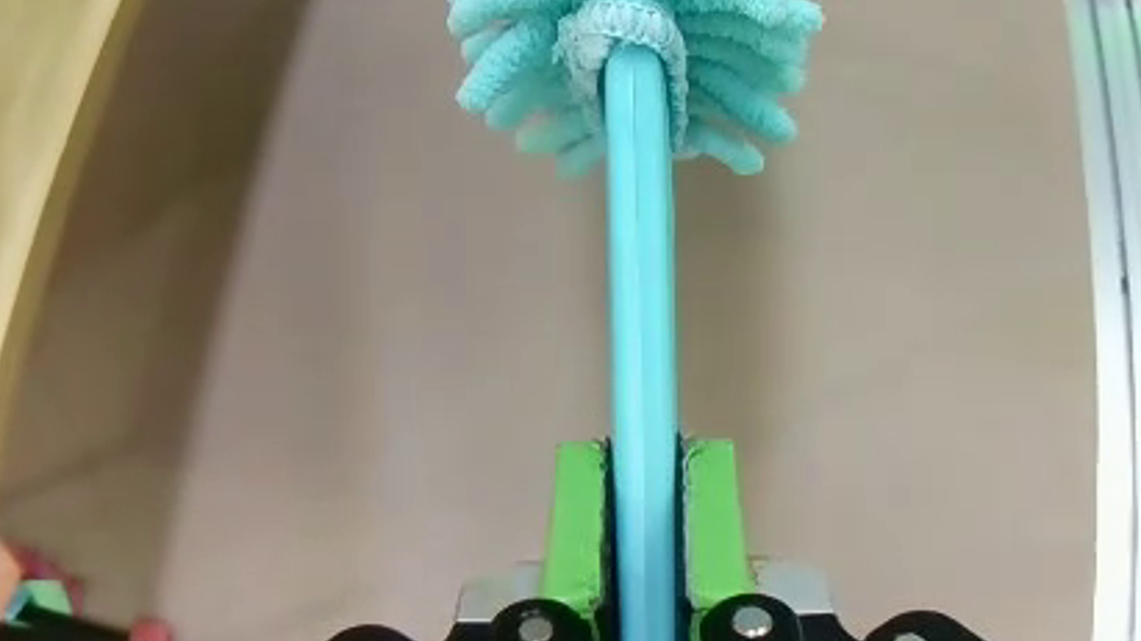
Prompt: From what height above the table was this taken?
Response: 16.5 in.

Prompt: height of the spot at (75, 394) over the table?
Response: 0.0 in.

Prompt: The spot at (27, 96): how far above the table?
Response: 6.3 in.

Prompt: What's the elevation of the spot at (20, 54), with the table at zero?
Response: 6.3 in.

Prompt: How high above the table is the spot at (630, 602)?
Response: 10.8 in.

